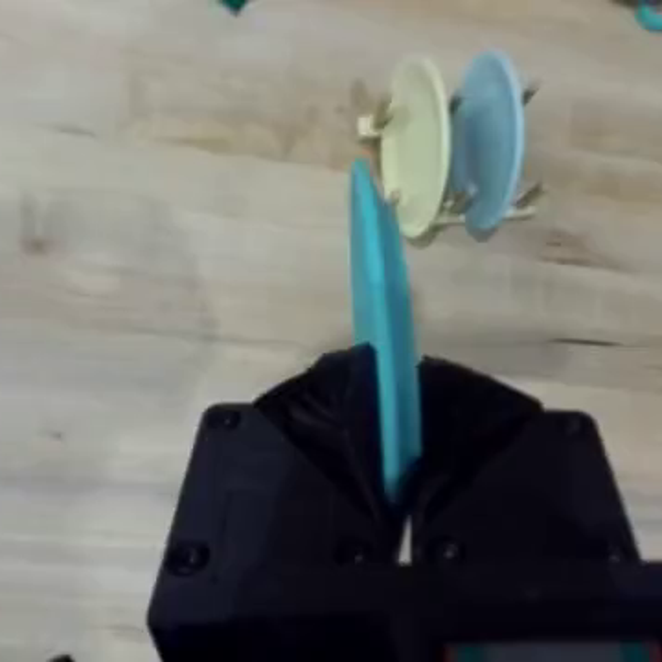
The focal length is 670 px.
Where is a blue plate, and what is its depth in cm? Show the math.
Location: (488, 111)
Edges: (487, 52), (487, 232)
Apparent size = 232 - 52 = 180 px
True size ~ 11.4 cm
Distance from the camera = focal length * true size / apparent size = 670 * 11.4 / 180 = 42.4 cm
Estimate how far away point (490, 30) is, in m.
0.522
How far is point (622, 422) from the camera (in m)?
0.518
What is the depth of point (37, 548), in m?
0.454
